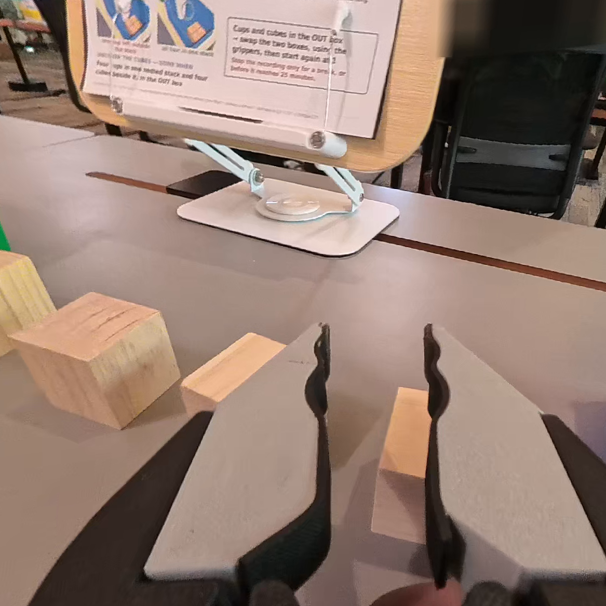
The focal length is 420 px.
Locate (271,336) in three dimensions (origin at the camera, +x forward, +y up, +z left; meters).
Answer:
(0.321, -0.027, 0.020)

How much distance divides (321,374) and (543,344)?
0.849 feet

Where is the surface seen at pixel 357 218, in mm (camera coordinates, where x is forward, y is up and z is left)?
(507, 95, -70)

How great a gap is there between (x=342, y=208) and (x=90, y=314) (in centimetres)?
33.6

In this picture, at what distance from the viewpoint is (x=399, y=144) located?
0.33 m

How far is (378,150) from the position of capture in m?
0.34

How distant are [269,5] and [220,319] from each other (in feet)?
0.79

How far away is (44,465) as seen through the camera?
0.766ft

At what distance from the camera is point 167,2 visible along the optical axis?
1.337 feet

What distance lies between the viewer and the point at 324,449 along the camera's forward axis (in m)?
0.08

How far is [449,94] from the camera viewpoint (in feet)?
5.16

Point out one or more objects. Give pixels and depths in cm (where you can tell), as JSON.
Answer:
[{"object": "matte grey table", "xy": [501, 300], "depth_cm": 35.2}, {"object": "wooden board stand", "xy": [418, 36]}]

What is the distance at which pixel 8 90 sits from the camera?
5573mm

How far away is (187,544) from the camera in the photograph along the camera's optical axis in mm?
65
